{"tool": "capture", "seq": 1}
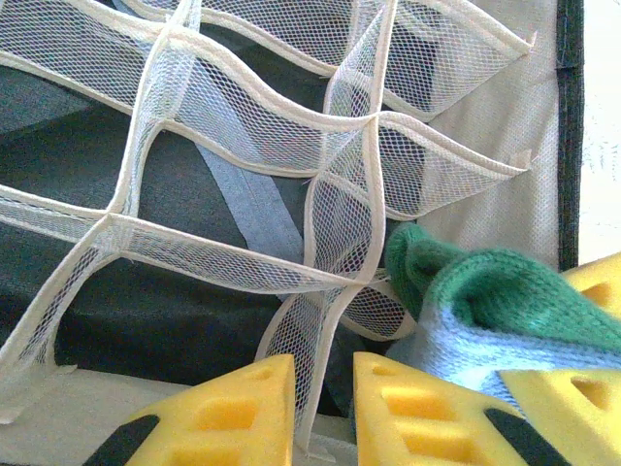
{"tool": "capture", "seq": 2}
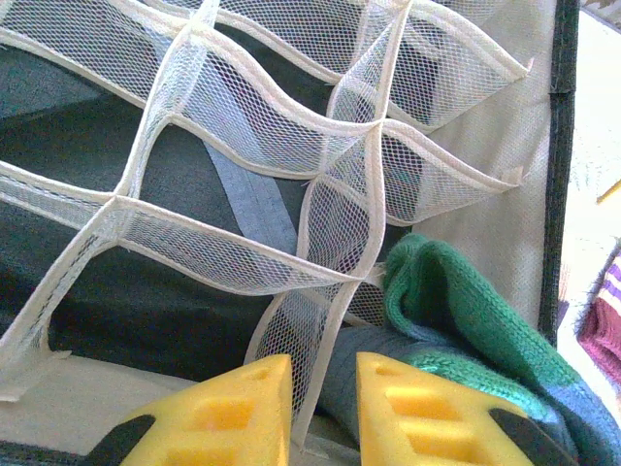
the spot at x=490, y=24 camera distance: 201 mm
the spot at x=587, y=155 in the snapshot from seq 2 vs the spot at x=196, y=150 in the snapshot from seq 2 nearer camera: the spot at x=196, y=150 in the snapshot from seq 2
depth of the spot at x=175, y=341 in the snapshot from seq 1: 172 mm
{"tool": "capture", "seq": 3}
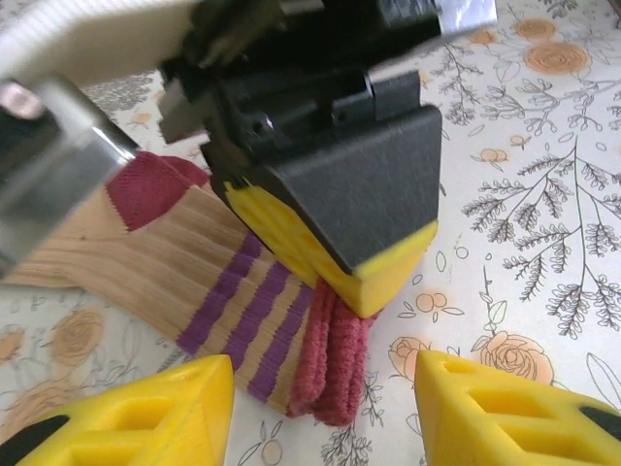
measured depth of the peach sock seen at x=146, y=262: 195 mm
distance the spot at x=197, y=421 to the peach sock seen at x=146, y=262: 141 mm
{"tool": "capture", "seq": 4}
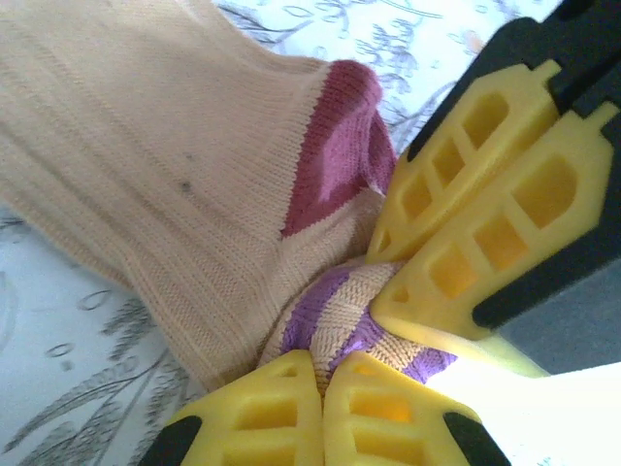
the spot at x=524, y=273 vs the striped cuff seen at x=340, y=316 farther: the striped cuff seen at x=340, y=316
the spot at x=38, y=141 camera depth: 91 mm
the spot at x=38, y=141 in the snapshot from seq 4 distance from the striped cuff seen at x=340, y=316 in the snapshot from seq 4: 85 mm
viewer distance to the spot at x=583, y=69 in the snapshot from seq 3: 243 mm
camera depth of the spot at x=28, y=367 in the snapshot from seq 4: 85 mm
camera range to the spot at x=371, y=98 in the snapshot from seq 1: 145 mm
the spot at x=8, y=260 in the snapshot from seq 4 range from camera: 86 mm
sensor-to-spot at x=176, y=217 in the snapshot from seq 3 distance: 208 mm
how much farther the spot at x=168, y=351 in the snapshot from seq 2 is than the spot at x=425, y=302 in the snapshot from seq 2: 55 mm
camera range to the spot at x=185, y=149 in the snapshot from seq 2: 189 mm
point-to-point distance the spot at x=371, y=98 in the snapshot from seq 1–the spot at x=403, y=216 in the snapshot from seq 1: 83 mm
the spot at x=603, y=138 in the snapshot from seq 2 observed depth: 362 mm
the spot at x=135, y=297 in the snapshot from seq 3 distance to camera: 187 mm
